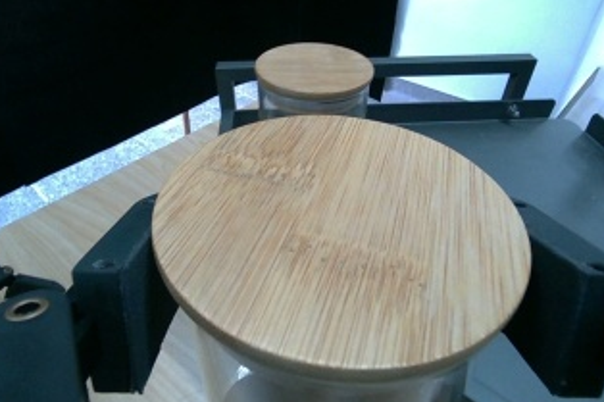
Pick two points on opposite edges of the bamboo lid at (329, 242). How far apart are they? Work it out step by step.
True span ≈ 6.2 cm
Endpoints: (155, 213), (527, 275)
Span in pixels = sqrt((527 - 155)^2 + (275 - 213)^2) = 377 px
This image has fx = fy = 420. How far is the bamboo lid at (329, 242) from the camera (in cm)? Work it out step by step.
Distance from the camera = focal length * true span / span in pixels = 420 * 6.2 / 377 = 6.9 cm
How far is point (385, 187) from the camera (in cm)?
8.0
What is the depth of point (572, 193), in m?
0.258
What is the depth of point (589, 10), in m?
1.545
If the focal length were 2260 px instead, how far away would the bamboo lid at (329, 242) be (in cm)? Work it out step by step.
Distance from the camera = focal length * true span / span in pixels = 2260 * 6.2 / 377 = 37.2 cm
